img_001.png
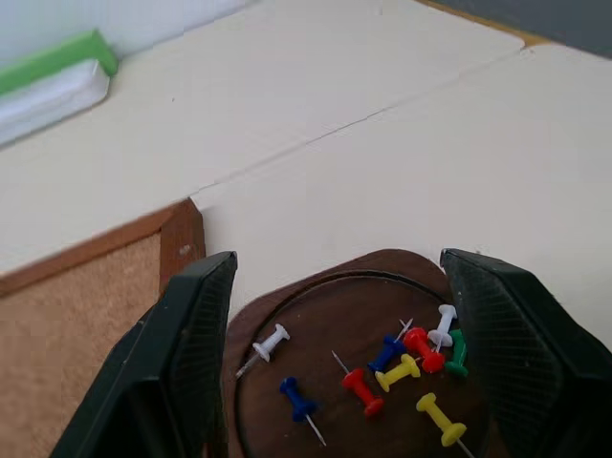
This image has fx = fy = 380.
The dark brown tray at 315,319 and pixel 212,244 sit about 8.0 centimetres from each other.
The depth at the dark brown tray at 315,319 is 15.0 centimetres.
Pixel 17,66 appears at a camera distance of 45.3 centimetres.
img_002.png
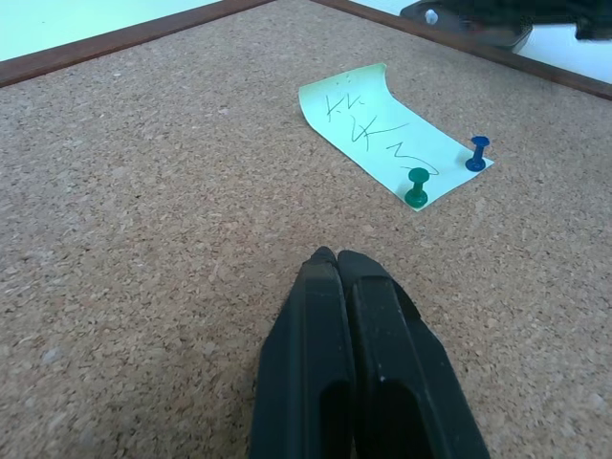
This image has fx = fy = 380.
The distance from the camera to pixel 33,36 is 19.1 centimetres.
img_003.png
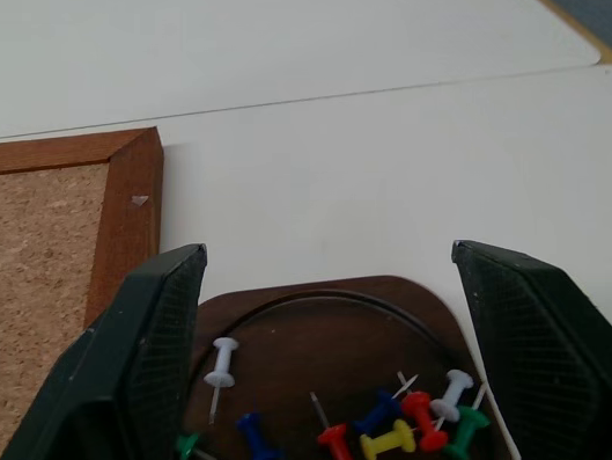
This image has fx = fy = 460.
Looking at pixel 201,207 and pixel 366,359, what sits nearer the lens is pixel 366,359.
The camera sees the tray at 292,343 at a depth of 14.4 centimetres.
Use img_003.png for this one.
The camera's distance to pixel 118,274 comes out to 15.1 centimetres.
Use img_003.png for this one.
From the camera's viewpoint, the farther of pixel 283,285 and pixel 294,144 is pixel 294,144.
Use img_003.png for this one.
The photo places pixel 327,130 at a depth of 21.8 centimetres.
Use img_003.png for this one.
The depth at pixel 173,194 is 18.6 centimetres.
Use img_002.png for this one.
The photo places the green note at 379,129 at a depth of 16.6 centimetres.
